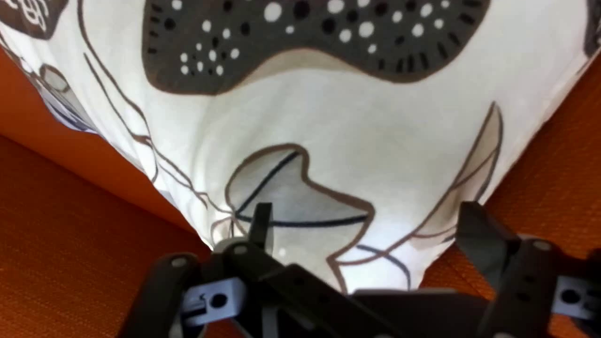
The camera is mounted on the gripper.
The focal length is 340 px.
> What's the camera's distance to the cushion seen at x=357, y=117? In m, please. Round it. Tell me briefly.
Roughly 0.14 metres.
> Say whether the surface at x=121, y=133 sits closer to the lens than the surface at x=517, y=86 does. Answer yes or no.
no
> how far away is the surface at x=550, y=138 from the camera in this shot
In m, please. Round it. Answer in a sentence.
The camera is 0.20 metres from the surface at x=550, y=138.
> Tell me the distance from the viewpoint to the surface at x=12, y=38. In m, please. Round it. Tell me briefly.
Roughly 0.22 metres.
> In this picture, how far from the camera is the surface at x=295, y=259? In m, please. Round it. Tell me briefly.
Looks like 0.17 metres.
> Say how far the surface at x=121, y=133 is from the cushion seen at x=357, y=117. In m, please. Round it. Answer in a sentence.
It comes to 0.14 metres.
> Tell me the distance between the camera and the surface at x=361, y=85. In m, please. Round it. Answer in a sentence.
The depth is 0.14 metres.
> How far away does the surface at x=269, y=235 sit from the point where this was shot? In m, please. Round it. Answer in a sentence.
It's roughly 0.14 metres from the lens.
